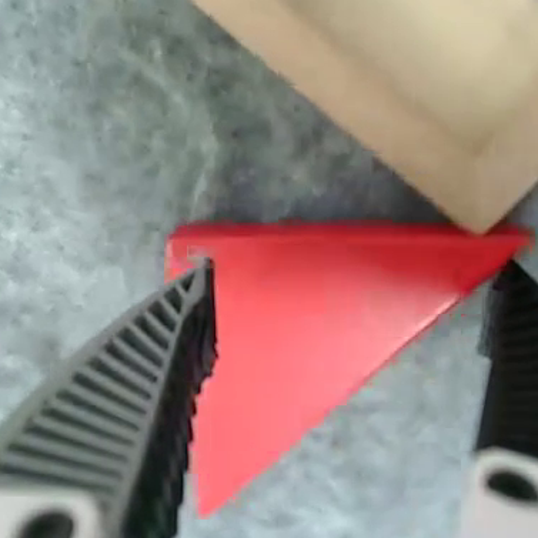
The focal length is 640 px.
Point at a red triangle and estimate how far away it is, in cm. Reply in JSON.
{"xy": [317, 300], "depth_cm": 12.3}
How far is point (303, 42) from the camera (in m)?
0.111
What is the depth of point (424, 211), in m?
0.124
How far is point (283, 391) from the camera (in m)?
0.131
